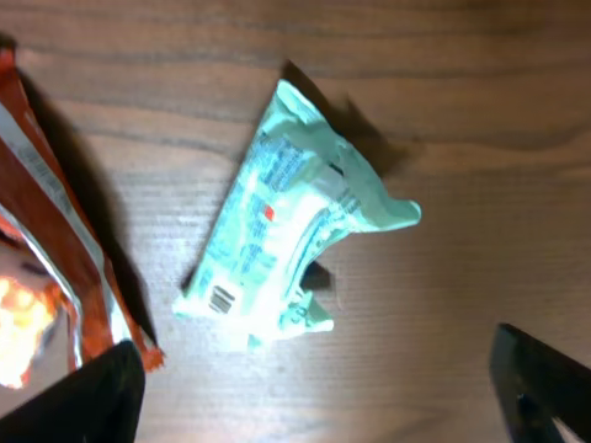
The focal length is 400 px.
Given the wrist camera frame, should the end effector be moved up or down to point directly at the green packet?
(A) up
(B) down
A
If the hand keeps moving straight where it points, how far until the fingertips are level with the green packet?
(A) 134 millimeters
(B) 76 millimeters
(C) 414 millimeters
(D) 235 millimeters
B
